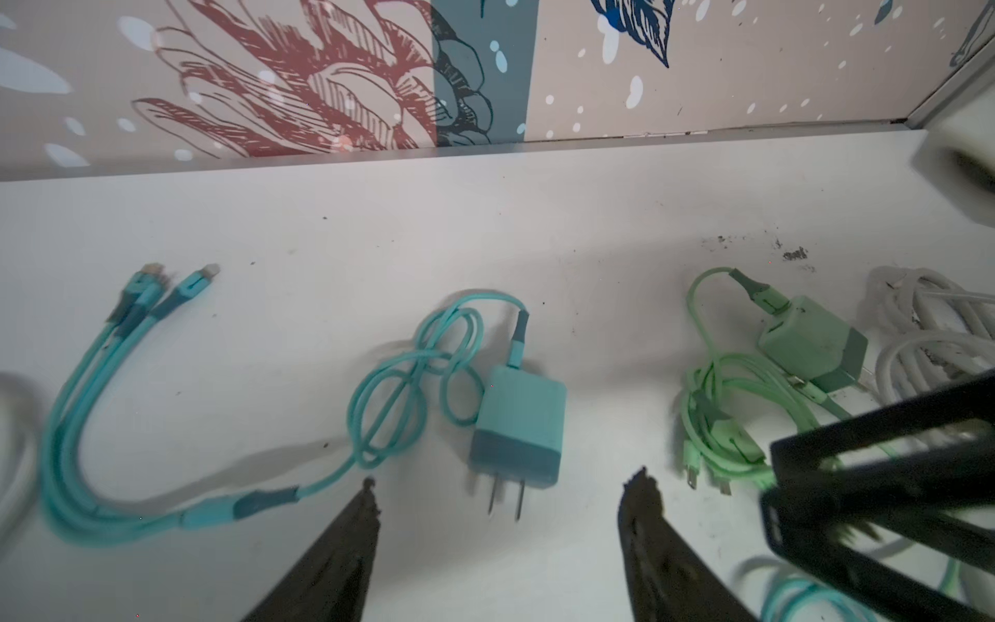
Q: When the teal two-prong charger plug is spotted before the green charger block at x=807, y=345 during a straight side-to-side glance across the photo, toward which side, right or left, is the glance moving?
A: Right
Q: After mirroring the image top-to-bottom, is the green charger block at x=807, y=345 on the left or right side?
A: Right
